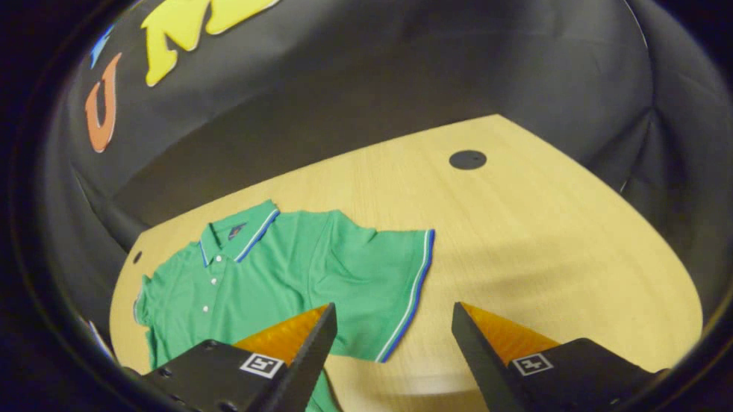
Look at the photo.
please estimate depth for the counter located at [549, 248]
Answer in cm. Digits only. 16.8
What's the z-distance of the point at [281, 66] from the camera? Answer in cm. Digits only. 28.4
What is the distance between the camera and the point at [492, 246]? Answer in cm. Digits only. 19.6
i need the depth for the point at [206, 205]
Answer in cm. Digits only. 47.0
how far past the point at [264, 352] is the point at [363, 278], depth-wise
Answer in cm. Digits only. 13.6
